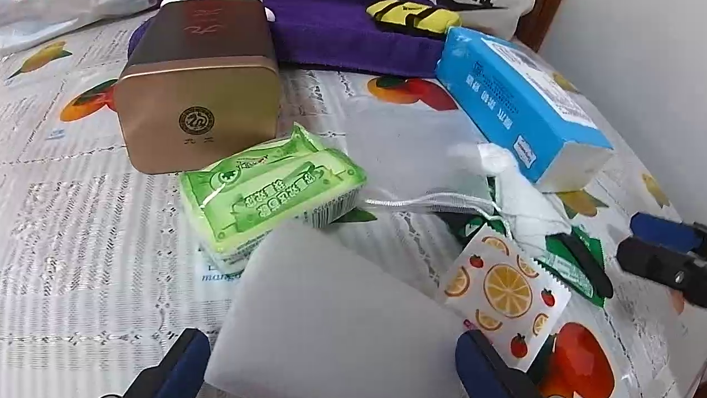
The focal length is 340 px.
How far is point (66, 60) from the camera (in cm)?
22.7
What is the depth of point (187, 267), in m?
0.14
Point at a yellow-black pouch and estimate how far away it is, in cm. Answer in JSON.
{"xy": [411, 12], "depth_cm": 31.6}
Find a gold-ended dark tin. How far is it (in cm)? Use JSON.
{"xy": [199, 99], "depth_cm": 14.0}
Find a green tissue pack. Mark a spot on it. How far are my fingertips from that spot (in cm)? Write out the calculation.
Where the fingertips would meet: pixel (332, 329), depth ≈ 13.1 cm
Green tissue pack: pixel (271, 193), depth ≈ 13.2 cm
Ahead = object depth - fingertip depth = 13.2 - 13.1 = 0.1 cm
Right of the fingertips ≈ -2.4 cm
Down from the fingertips ≈ -5.3 cm
Straight-line distance = √(ahead² + right² + down²) = √(0.1² + (-2.4)² + (-5.3)²) = 5.8 cm
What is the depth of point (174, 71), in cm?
12.6
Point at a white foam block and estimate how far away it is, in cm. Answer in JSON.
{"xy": [338, 333], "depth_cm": 10.2}
